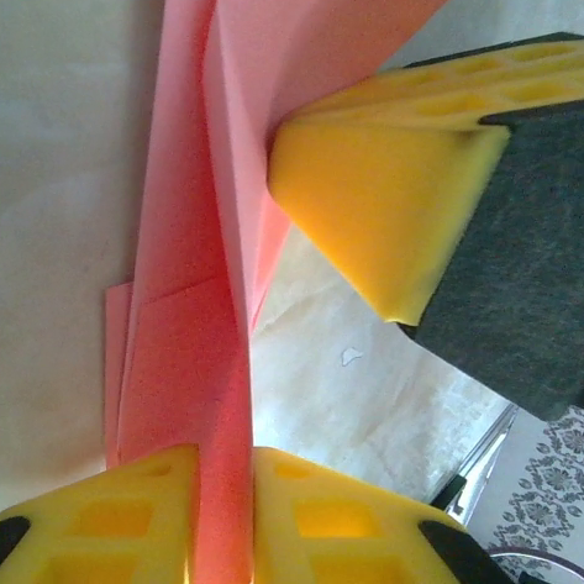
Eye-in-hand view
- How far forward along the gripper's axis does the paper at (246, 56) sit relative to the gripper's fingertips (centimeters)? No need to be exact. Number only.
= 2
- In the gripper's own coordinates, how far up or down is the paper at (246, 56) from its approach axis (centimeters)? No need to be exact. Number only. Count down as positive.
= -7
